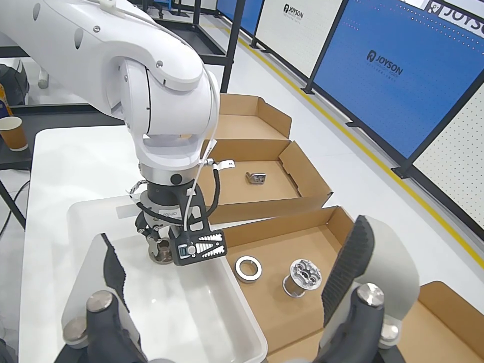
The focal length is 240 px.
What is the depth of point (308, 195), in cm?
58.4
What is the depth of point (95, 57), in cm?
20.8
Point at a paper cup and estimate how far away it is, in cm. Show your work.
Position in the image: (9, 126)
Opposite edges: (6, 116), (14, 150)
Span in the image = √((14 − 6)² + (150 − 116)²) = 35 px
True span ≈ 9.2 cm
Distance from the camera = focal length × true span ÷ span in the image = 240 × 9.2 ÷ 35 = 63.1 cm
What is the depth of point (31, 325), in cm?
30.6
